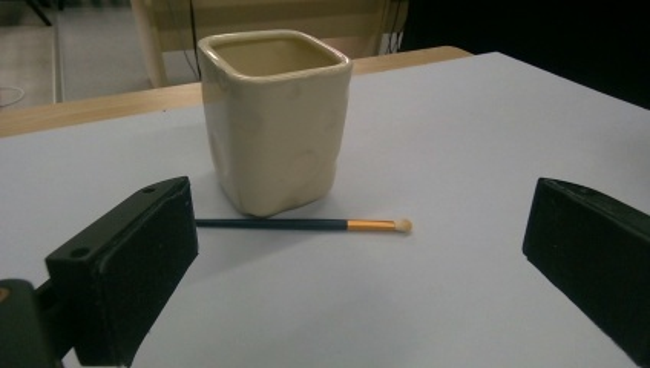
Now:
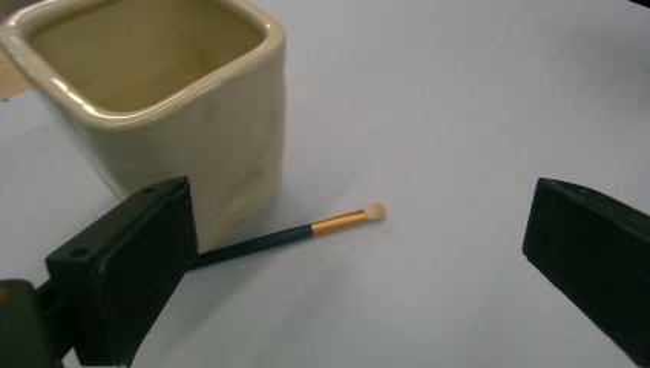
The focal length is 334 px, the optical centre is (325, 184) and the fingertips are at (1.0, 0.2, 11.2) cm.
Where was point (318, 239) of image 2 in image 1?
[350, 233]
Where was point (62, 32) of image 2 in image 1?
[228, 50]
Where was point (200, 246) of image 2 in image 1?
[260, 206]
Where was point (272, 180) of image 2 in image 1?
[325, 176]
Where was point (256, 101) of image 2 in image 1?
[326, 98]
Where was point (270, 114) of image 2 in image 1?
[333, 111]
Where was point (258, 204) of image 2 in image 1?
[311, 194]
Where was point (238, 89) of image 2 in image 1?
[317, 84]
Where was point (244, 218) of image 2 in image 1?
[297, 202]
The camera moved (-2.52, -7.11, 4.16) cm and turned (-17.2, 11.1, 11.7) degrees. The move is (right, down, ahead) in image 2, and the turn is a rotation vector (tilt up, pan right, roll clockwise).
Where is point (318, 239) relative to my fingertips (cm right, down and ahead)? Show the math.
In image 1: (350, 233)
Lens distortion: small
Corrected for the turn = (350, 233) rotated by (17.2, -11.1, -11.7) degrees = (284, 133)
Parallax in y = 133 - 239 = -106 px
Pixels from centre = 133 - 184 = -51 px
Depth = (focal length * move down - pixels from centre * move ahead) / parallax = (334 * (-7.11) - (-51) * 4.16) / (-106) = (-2374.74 - (-212.16)) / (-106) = -2162.58 / (-106) = 20.4 cm
Right of the camera = (x - centre x) * depth / focal length = (318 - 325) * 20.4 / 334 = -0.4 cm
Down from the camera = (y - centre y) * depth / focal length = (239 - 184) * 20.4 / 334 = 3.4 cm
From the fingertips = (right, down, depth) - fingertips = (-0.4, 3.4, 20.4) - (1.0, 0.2, 11.2) = (-1.4, 3.2, 9.2) cm
If I closed now, would that point be between the fingertips? no
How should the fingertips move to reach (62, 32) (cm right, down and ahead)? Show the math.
In image 1: (228, 50)
Lens distortion: small
Corrected for the turn = (228, 50) rotated by (17.2, -11.1, -11.7) degrees = (78, -69)
Parallax in y = -69 - 32 = -101 px
Pixels from centre = -69 - 184 = -253 px
Depth = (focal length * move down - pixels from centre * move ahead) / parallax = (334 * (-7.11) - (-253) * 4.16) / (-101) = (-2374.74 - (-1052.48)) / (-101) = -1322.26 / (-101) = 13.1 cm
Right of the camera = (x - centre x) * depth / focal length = (62 - 325) * 13.1 / 334 = -10.3 cm
Down from the camera = (y - centre y) * depth / focal length = (32 - 184) * 13.1 / 334 = -6.0 cm
From the fingertips = (right, down, depth) - fingertips = (-10.3, -6.0, 13.1) - (1.0, 0.2, 11.2) = (-11.3, -6.2, 1.9) cm
If I closed now, would that point be between the fingertips? no
